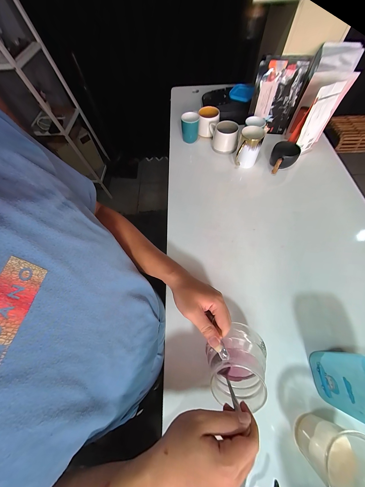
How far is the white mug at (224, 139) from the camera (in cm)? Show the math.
Opposite edges: (224, 120), (224, 153)
Real span ~ 12.1 cm
Apparent span = 153 - 120 = 33 px
Focal length ~ 180 px
Depth = focal length * real span / apparent span = 180 * 12.1 / 33 = 66.0 cm
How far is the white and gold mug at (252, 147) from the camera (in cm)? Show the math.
Opposite edges: (257, 126), (241, 168)
Real span ~ 14.9 cm
Apparent span = sqrt((257 - 241)**2 + (168 - 126)**2) = 45 px
Depth = focal length * real span / apparent span = 180 * 14.9 / 45 = 59.6 cm
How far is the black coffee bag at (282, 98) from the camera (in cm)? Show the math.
Opposite edges: (296, 55), (268, 132)
Real span ~ 28.8 cm
Apparent span = sqrt((296 - 268)**2 + (132 - 55)**2) = 82 px
Depth = focal length * real span / apparent span = 180 * 28.8 / 82 = 63.2 cm
